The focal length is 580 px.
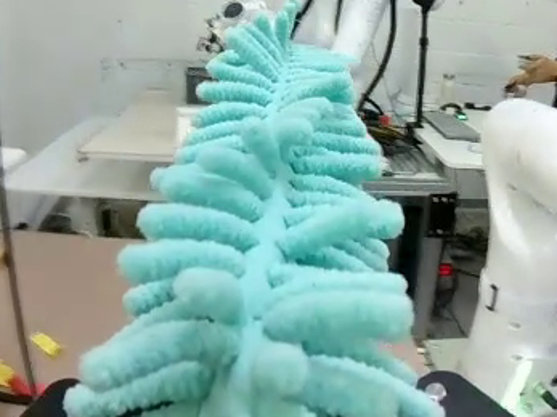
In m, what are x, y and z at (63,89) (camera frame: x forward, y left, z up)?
(3.114, 1.227, 0.673)

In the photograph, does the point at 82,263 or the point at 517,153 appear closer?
the point at 517,153

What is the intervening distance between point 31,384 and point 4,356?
0.071 metres

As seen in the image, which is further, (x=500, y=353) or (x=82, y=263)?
(x=82, y=263)

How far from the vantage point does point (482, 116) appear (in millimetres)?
2360

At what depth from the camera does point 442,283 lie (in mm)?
2552

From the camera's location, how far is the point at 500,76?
3223mm

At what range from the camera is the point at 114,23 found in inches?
118.80

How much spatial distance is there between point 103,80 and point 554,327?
9.552 ft

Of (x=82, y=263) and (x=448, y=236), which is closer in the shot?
(x=82, y=263)

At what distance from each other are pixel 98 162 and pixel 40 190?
30.3 cm

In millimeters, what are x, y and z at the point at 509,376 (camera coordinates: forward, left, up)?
(695, -300, -221)

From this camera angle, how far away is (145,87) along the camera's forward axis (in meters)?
3.165

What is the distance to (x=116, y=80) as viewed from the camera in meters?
3.128

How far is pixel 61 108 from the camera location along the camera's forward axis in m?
3.150

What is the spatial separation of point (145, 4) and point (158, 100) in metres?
0.937

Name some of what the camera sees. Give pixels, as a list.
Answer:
- turquoise duster (265, 268)

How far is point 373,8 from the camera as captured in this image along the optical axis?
1672 millimetres
